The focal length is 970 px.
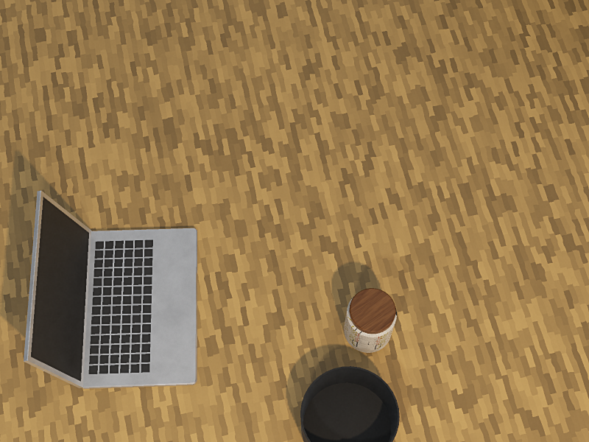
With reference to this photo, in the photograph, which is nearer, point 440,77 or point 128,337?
point 128,337

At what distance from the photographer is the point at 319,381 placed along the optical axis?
1.700 metres

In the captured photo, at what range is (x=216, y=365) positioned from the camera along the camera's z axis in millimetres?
1785

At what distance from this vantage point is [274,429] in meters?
1.737

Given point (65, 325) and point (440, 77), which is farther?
point (440, 77)

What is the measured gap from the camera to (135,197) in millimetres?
1925

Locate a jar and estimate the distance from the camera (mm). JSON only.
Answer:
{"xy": [369, 320], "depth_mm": 1696}

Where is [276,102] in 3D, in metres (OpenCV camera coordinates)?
(-0.038, -0.247, 2.017)

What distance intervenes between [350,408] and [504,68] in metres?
0.808

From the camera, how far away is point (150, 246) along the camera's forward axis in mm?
1867

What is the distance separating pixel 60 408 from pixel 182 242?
38.3 cm

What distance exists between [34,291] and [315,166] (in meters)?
0.621

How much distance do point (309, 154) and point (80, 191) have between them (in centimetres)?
46.6

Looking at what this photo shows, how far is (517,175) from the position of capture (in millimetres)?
1951

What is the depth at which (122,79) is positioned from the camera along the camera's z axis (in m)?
2.037

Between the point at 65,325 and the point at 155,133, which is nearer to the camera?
the point at 65,325

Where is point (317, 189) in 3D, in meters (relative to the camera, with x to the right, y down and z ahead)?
(0.046, -0.063, 1.935)

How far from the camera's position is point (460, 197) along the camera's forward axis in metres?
1.930
